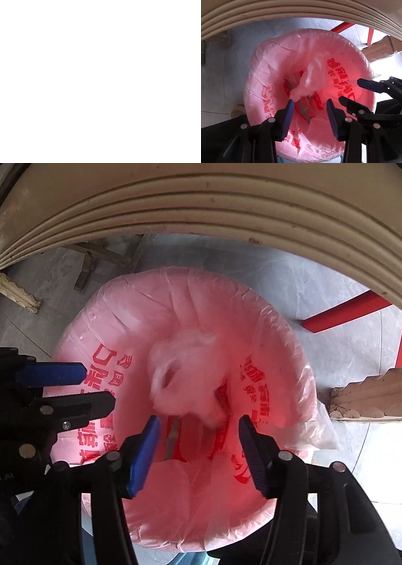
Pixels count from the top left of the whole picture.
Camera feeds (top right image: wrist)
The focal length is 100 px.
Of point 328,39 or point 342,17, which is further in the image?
point 328,39

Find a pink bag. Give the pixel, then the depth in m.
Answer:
(273, 65), 0.177 m

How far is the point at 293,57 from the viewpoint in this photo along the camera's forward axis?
0.698 ft

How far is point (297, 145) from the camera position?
0.16 meters

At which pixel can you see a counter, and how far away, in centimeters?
(295, 1), 5.0 centimeters

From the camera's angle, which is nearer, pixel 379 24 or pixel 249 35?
pixel 379 24

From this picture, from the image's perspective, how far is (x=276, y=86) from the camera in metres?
0.26

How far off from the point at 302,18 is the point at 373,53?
401mm

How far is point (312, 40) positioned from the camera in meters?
0.17

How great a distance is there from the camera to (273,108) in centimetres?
22.5

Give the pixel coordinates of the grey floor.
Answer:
(209, 79)

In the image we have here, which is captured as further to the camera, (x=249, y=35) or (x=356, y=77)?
(x=249, y=35)

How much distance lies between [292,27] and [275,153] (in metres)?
0.50

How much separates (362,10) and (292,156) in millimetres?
221

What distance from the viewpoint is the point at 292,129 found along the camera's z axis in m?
0.22

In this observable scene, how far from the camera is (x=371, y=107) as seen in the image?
16.5 centimetres

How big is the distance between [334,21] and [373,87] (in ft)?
1.72

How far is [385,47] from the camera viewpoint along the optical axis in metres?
0.22

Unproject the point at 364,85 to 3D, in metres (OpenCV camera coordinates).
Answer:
(0.112, 0.007, 0.148)

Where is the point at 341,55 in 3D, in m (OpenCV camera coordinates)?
(0.090, -0.058, 0.199)
